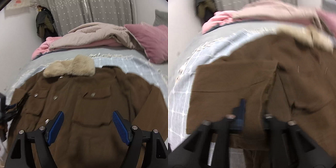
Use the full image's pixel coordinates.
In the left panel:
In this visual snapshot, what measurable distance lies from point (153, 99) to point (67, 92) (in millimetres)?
302

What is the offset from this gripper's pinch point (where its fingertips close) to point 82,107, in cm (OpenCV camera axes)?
(-1.3, 2.4, 11.2)

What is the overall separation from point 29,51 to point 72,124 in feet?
5.681

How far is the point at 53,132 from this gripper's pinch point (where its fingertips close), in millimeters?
72

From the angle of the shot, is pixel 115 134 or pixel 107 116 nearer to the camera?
pixel 115 134

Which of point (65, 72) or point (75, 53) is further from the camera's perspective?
point (75, 53)

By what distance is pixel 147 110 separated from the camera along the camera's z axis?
6.13 inches

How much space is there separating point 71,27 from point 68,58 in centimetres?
159.3

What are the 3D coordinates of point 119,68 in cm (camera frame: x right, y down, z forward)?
(15.4, -7.1, 32.2)

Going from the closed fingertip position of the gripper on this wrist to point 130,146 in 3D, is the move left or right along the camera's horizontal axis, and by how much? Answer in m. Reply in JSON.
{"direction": "right", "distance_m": 0.030}

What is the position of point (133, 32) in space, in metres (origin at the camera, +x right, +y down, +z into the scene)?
(0.355, -0.391, 0.408)

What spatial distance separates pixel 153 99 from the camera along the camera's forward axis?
0.173 metres

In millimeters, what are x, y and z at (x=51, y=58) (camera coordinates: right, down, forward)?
(-264, -207, 580)

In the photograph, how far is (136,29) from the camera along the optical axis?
0.382 m

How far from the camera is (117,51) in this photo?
1.608 ft

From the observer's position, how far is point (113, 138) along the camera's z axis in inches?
5.99

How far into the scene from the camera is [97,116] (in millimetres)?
205

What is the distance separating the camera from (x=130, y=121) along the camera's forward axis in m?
0.169

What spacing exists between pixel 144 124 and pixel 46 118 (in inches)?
11.33

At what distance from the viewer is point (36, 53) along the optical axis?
750mm

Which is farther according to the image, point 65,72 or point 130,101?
point 65,72

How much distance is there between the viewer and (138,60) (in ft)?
1.194

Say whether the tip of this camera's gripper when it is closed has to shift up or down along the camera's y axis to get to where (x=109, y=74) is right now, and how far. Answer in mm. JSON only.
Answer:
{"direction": "up", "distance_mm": 88}

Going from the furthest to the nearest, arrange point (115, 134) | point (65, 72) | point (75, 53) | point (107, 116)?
1. point (75, 53)
2. point (65, 72)
3. point (107, 116)
4. point (115, 134)

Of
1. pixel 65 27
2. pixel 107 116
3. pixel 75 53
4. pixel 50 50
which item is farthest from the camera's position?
pixel 65 27

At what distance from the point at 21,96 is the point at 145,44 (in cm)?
78.1

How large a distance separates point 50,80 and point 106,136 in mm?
327
